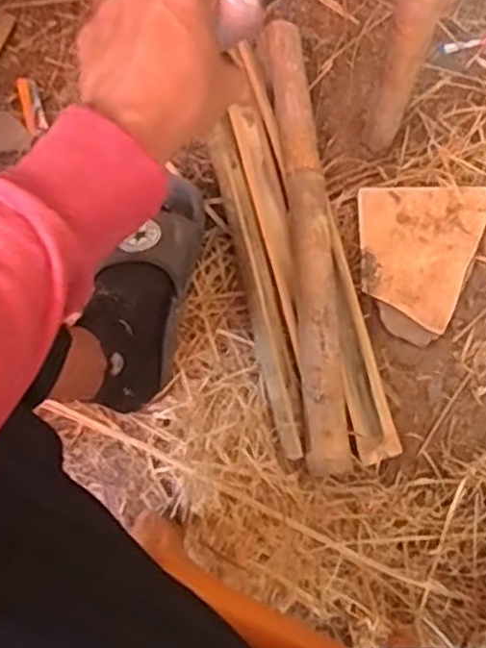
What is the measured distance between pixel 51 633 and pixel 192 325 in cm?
40.2

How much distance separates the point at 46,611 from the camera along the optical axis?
39.7cm

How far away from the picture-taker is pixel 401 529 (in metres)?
0.72

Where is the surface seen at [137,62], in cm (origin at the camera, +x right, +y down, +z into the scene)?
(-5.1, -12.9, 34.7)

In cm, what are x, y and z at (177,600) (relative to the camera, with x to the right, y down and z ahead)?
(-3.8, 16.7, 43.9)

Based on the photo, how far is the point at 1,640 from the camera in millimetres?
379

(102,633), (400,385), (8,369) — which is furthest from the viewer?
(400,385)

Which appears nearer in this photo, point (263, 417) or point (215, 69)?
point (215, 69)

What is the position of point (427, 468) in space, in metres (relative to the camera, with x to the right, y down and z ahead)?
(0.197, 0.154, 0.734)

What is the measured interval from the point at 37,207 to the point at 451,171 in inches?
22.13

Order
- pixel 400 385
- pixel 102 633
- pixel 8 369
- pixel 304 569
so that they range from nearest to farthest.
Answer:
pixel 8 369
pixel 102 633
pixel 304 569
pixel 400 385

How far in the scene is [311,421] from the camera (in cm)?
69.0

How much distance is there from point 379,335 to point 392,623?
11.38 inches

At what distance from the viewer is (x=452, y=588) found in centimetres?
71.3

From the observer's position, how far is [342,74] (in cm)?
80.4

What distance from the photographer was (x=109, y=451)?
74.6 cm

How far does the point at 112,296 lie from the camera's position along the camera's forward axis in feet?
2.25

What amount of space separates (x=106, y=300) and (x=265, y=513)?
0.25 meters

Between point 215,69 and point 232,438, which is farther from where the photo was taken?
point 232,438

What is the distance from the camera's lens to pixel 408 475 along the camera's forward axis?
0.73 meters

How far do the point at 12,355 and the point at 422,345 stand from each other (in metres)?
0.52

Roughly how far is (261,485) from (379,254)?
0.873 feet

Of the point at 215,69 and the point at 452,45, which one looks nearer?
the point at 215,69
